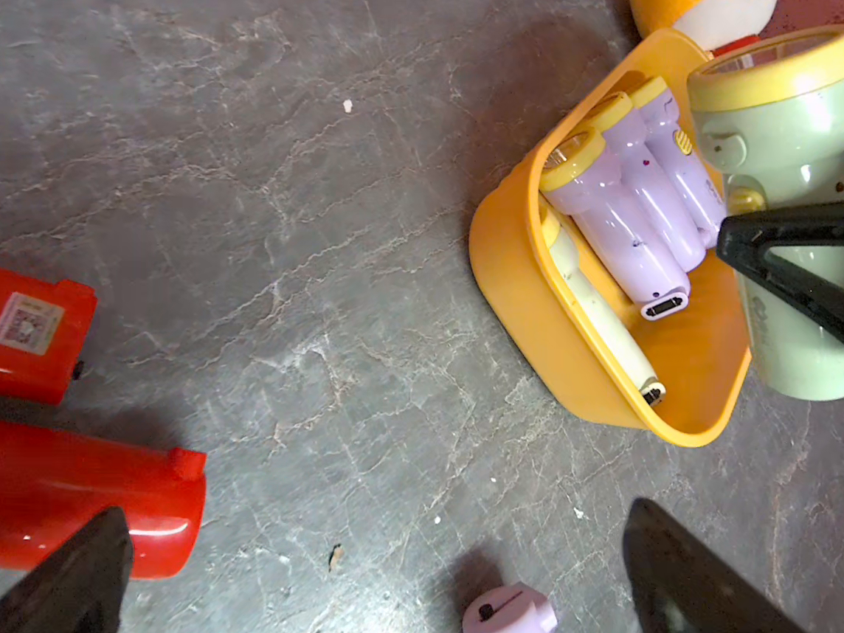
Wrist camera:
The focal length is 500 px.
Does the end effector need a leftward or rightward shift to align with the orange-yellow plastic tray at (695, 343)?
right
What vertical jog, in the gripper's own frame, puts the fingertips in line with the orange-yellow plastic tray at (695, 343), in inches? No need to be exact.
down: 4 inches
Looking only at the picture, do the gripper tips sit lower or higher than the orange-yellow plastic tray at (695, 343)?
lower
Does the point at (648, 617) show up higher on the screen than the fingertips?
no
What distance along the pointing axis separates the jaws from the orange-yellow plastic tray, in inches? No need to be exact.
7 inches
